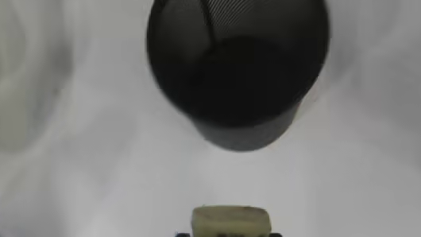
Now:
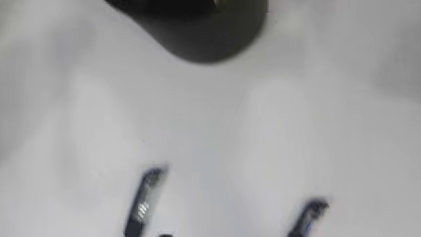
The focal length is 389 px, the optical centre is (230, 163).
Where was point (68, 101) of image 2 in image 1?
[122, 208]
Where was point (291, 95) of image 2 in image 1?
[334, 188]
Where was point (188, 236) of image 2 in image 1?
out of view
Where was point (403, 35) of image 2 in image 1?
out of view
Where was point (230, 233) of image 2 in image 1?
out of view
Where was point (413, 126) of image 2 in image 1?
out of view
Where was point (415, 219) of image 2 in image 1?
out of view
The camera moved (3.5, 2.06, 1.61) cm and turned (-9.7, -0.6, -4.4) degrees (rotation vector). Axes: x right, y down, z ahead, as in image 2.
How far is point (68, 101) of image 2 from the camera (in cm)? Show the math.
Match in image 1: (122, 208)
Lens distortion: small
Without the rotation = (122, 208) rotated by (9.7, 0.6, 4.4) degrees = (126, 134)
Disparity in x = 126 - 68 = 58 px
Pixels from centre = 126 - 230 = -104 px
Depth = (focal length · move right - pixels from centre · move ahead) / disparity = (389 · 3.5 - (-104) · 1.61) / 58 = (1361.5 - (-167.44)) / 58 = 1528.94 / 58 = 26.4 cm
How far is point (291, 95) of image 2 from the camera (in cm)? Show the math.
Match in image 1: (334, 188)
Lens distortion: small
Without the rotation = (334, 188) rotated by (9.7, 0.6, 4.4) degrees = (339, 130)
Disparity in x = 339 - 291 = 48 px
Pixels from centre = 339 - 230 = 109 px
Depth = (focal length · move right - pixels from centre · move ahead) / disparity = (389 · 3.5 - 109 · 1.61) / 48 = (1361.5 - 175.49) / 48 = 1186.01 / 48 = 24.7 cm
